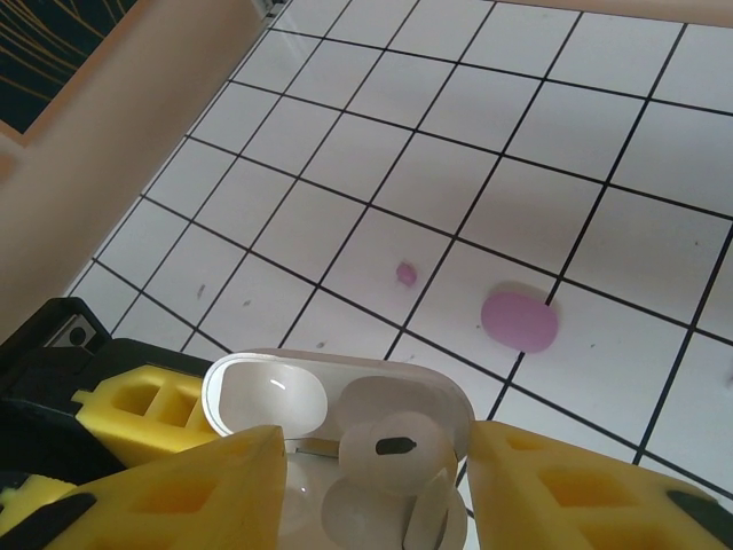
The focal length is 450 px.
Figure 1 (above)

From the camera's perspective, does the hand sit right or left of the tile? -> left
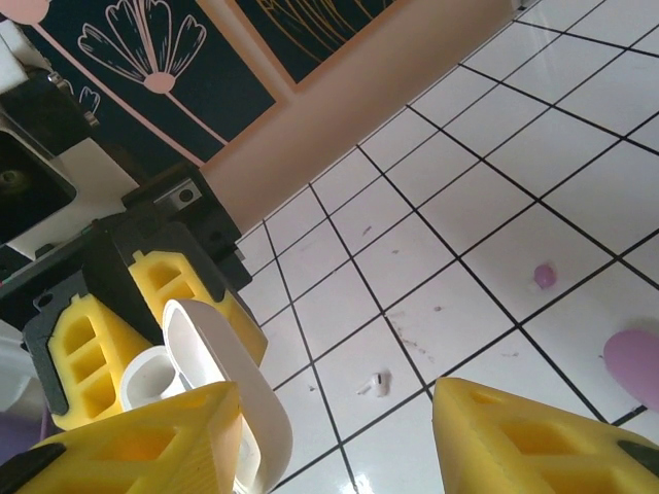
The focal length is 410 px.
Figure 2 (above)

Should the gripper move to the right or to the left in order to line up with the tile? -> right
